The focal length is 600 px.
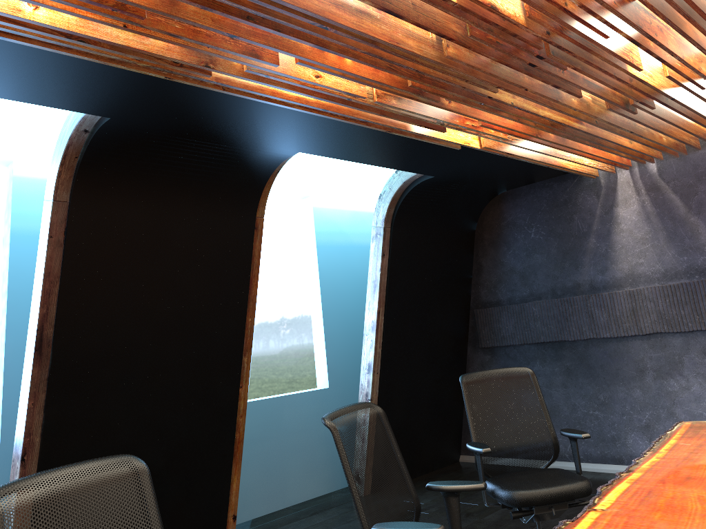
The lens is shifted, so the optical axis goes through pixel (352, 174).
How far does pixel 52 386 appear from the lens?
406 centimetres

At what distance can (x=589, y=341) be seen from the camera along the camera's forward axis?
6.33m

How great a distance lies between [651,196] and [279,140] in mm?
3883

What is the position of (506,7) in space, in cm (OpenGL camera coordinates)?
(73, 79, -286)

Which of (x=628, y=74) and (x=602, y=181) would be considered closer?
(x=628, y=74)

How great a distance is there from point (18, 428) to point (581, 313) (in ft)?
17.2

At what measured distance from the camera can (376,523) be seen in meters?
2.53

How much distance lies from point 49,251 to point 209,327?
1.41 m

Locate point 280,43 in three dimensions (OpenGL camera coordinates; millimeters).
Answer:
(-352, 631, -2930)

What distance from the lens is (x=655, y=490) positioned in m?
2.43

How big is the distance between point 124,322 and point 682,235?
5.06 metres

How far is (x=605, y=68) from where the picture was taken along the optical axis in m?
3.61

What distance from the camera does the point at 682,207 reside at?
19.2 feet

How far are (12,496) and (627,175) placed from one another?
5.98m

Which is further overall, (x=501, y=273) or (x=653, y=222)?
(x=501, y=273)

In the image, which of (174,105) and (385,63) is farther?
(174,105)

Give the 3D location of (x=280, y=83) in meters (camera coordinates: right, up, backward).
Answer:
(-0.40, 0.50, -3.35)

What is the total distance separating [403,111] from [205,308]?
2310 mm

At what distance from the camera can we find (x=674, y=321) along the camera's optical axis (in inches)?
227

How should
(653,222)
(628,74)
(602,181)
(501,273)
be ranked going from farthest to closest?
(501,273) > (602,181) > (653,222) > (628,74)

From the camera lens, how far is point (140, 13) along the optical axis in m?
2.51

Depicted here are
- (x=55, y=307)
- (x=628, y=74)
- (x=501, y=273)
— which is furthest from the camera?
(x=501, y=273)

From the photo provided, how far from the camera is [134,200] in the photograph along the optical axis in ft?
14.6
